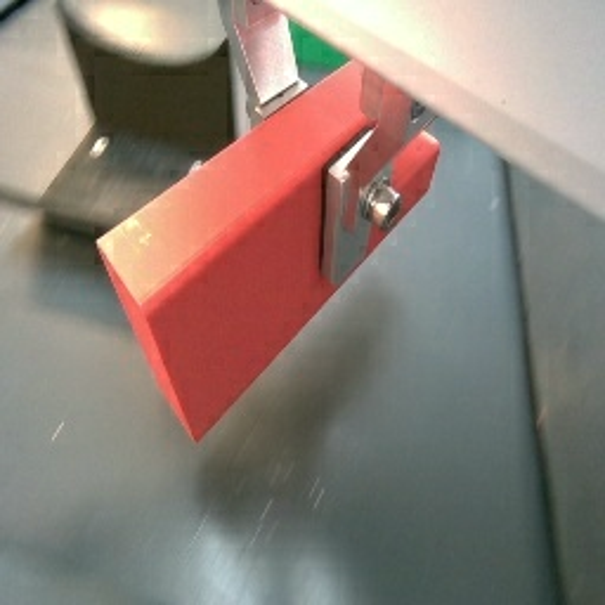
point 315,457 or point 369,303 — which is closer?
point 315,457

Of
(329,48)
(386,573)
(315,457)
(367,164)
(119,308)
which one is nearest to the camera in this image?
(367,164)

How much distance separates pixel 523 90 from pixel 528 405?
18.9 cm

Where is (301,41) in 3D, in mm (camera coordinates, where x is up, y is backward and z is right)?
(188, -351, 6)

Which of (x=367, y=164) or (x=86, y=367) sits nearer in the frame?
(x=367, y=164)

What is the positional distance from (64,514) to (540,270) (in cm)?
28.2

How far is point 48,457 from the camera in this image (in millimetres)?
180

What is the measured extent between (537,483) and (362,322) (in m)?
0.109

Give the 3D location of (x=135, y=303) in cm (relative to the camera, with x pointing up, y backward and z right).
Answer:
(0.0, -9.7, -4.2)

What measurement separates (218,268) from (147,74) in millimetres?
201

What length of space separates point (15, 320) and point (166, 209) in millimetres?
166

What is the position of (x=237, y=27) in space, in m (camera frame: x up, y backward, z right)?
(0.071, -0.126, -0.020)

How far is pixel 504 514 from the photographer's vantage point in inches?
7.01

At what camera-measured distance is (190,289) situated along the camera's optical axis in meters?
0.103

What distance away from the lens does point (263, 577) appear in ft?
0.528

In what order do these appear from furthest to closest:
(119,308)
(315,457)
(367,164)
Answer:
(119,308) > (315,457) > (367,164)

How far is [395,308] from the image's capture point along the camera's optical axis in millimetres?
233

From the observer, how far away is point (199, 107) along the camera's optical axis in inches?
10.26

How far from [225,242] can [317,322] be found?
0.125 m

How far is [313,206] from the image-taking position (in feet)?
0.422

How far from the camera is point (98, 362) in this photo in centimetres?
20.5

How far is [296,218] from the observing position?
12.5 cm

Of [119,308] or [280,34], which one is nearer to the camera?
[280,34]
